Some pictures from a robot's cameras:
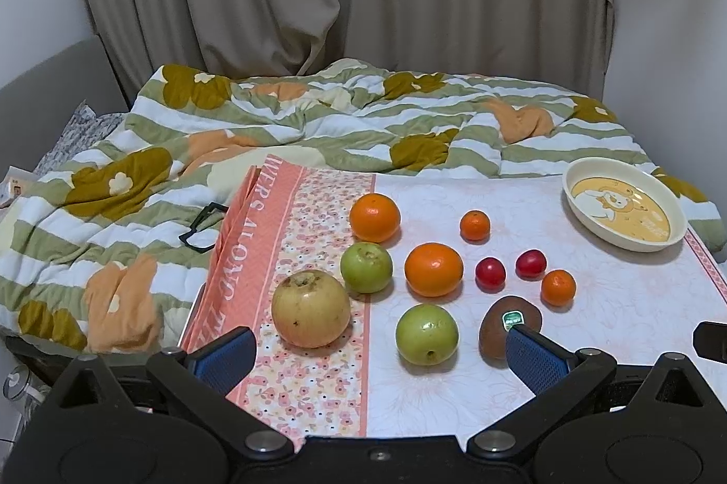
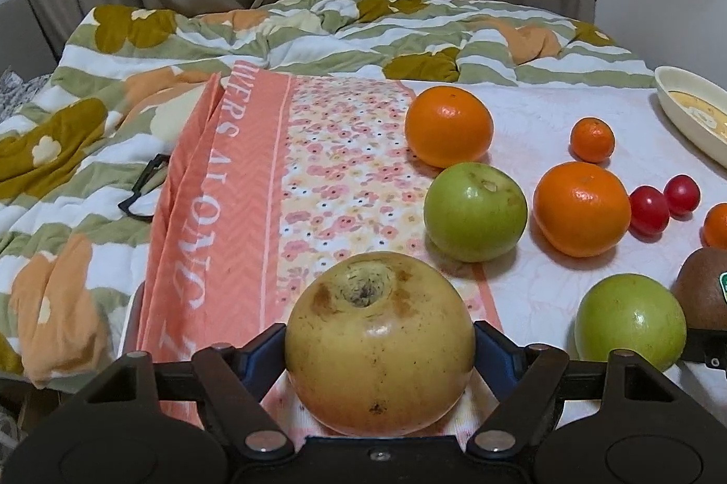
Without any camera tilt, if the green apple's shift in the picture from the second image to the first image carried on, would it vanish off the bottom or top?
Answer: Bottom.
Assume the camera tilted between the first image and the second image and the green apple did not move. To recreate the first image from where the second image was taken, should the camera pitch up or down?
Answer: Up.
